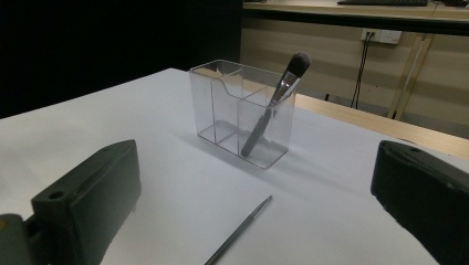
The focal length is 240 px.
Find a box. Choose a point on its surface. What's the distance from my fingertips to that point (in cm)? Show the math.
Where the fingertips would meet: pixel (253, 146), depth ≈ 11.2 cm
Box: pixel (233, 86), depth ≈ 31.5 cm
Forward = object depth - fingertip depth = 31.5 - 11.2 = 20.3 cm
Right of the fingertips ≈ -0.9 cm
Down from the fingertips ≈ -6.6 cm
Distance = sqrt(forward^2 + right^2 + down^2) = sqrt(20.3^2 + (-0.9)^2 + (-6.6)^2) = 21.4 cm
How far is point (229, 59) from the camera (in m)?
1.381
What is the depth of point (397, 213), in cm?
7.8
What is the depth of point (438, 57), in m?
1.136
